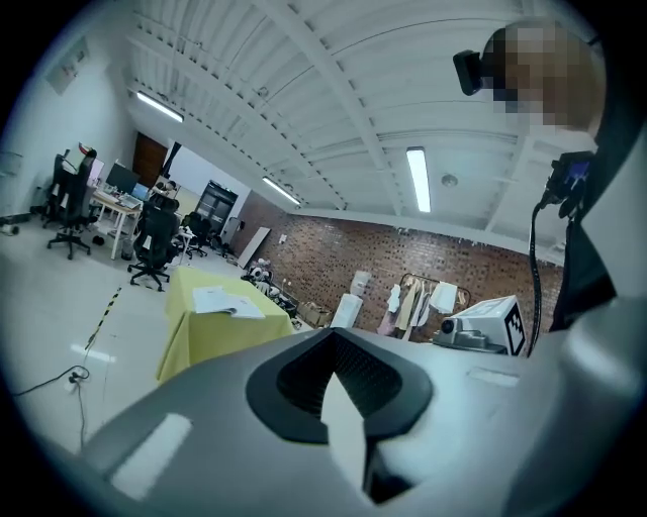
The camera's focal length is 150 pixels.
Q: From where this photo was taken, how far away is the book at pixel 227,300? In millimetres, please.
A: ~688 mm
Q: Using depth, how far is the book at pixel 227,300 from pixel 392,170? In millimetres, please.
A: ~2447 mm
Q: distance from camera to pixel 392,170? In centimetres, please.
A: ~197.3 cm
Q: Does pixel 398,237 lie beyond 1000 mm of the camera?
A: Yep
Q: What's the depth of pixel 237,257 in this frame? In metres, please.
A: ~6.307 m
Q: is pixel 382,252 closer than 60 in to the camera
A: Nope
